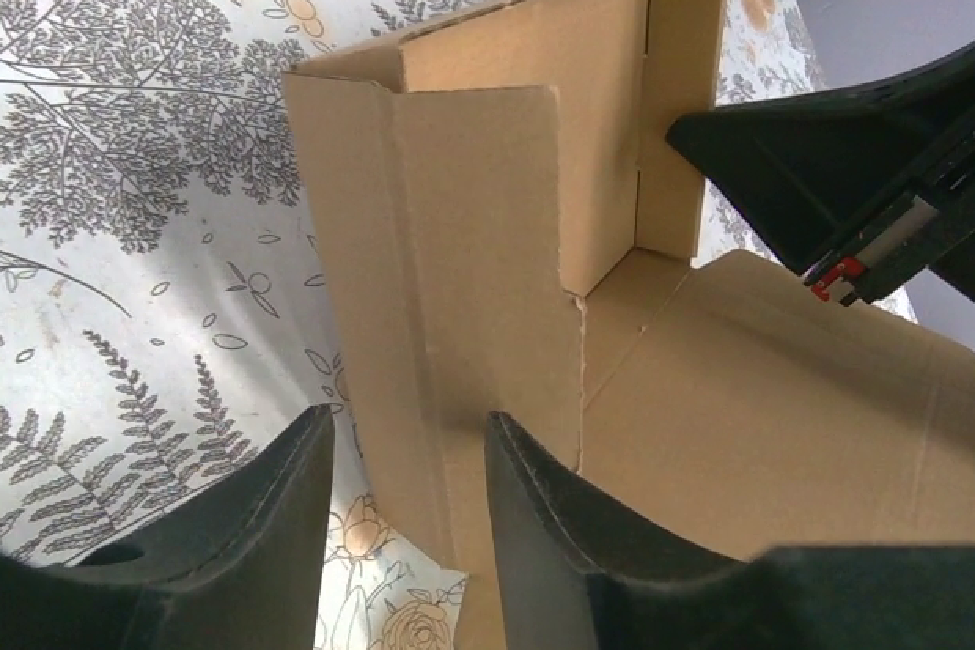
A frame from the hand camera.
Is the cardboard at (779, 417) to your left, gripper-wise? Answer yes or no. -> No.
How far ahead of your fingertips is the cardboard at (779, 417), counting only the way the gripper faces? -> 0.058m.
